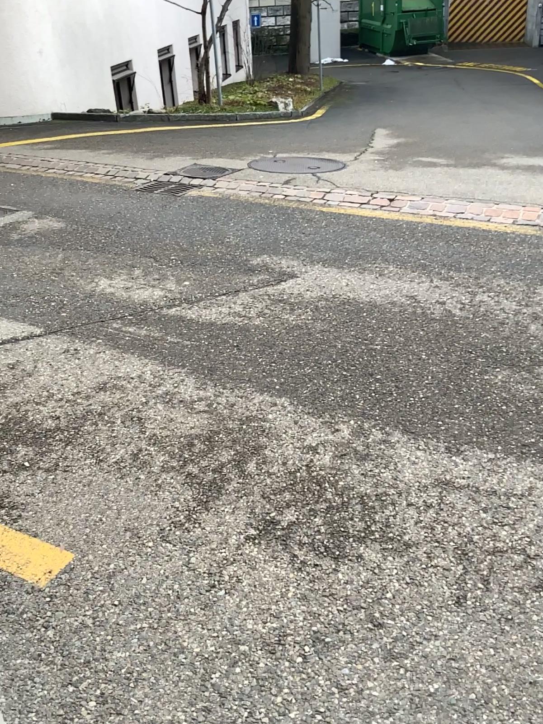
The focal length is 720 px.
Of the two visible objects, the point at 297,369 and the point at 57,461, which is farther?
the point at 297,369

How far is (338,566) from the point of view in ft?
7.28

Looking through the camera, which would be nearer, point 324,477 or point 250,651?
point 250,651

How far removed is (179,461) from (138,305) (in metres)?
1.53

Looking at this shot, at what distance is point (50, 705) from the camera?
1779 millimetres

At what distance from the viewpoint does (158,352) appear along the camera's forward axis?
3.50 metres

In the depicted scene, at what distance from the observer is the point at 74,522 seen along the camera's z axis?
2.40 metres

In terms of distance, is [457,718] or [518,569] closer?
[457,718]

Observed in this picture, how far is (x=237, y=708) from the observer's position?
1.79 meters

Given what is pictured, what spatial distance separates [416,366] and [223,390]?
909 millimetres

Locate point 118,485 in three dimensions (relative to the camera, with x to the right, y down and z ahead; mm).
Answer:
(-549, 440, 2581)

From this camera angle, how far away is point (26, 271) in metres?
4.50

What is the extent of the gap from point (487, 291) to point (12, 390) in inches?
103

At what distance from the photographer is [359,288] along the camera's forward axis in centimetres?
420

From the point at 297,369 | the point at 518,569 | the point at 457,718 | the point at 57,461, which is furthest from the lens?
the point at 297,369

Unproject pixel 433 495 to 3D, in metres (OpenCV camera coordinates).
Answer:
(0.56, 0.46, 2.51)

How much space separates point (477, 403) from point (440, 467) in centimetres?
52

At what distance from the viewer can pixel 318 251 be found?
476cm

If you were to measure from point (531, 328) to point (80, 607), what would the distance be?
2.63 metres

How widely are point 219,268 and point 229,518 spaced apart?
7.85 feet

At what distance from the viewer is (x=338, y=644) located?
1956 millimetres

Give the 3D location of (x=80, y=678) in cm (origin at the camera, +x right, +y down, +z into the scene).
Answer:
(-49, 81, 185)

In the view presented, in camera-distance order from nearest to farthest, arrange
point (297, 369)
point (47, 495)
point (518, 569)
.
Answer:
point (518, 569) < point (47, 495) < point (297, 369)
